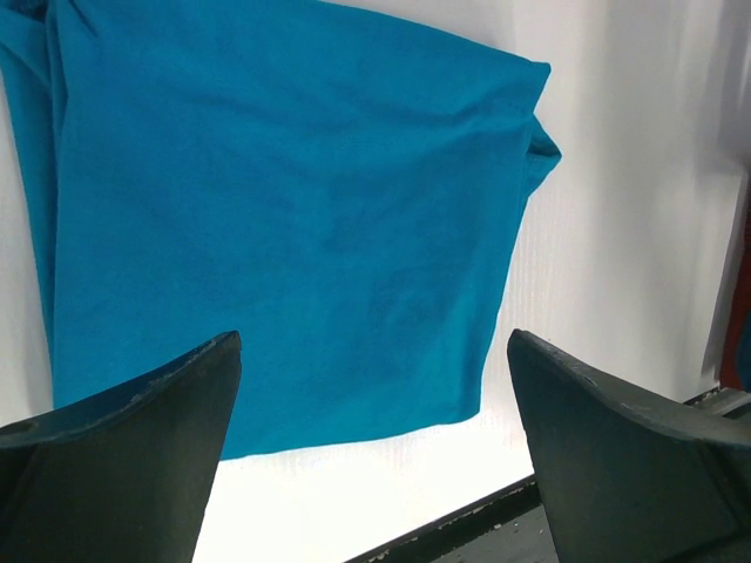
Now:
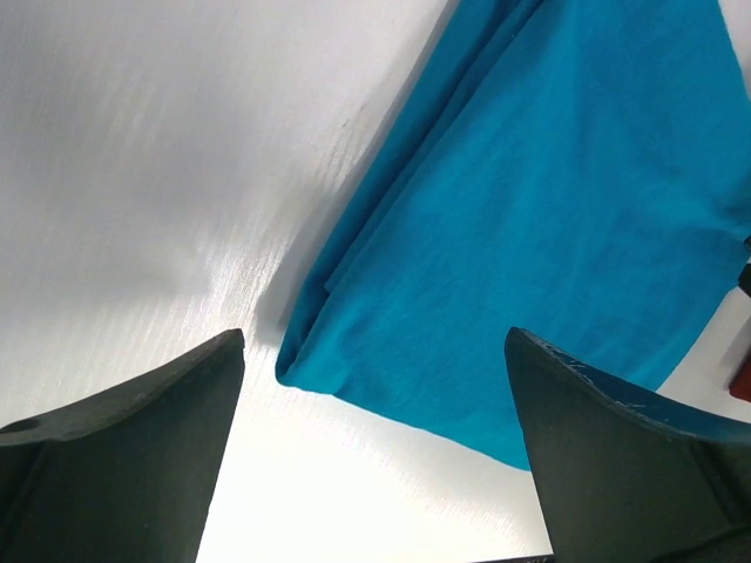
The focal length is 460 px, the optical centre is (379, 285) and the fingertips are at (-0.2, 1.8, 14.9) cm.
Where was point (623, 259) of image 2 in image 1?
[365, 221]
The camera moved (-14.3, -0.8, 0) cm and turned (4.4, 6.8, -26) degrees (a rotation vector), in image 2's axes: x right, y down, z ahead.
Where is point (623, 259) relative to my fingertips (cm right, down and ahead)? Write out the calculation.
Same point in image 1: (365, 221)
Lens distortion: small
Corrected for the turn = (365, 221) rotated by (-4.4, -6.8, 26) degrees = (334, 243)
Disparity in x = 334 - 623 = -289 px
Pixels from centre = 334 - 379 = -45 px
Depth = (focal length × move right - pixels from centre × move ahead) / disparity = (460 × (-14.3) - (-45) × 0) / (-289) = (-6578 - 0) / (-289) = -6578 / (-289) = 22.8 cm
Right of the camera = (x - centre x) × depth / focal length = (623 - 379) × 22.8 / 460 = 12.1 cm
Down from the camera = (y - centre y) × depth / focal length = (259 - 285) × 22.8 / 460 = -1.3 cm
Offset = (right, down, depth) - fingertips = (12.1, -1.3, 22.8) - (-0.2, 1.8, 14.9) = (12.3, -3.1, 7.9) cm
If I closed now, would that point be between the fingertips? no
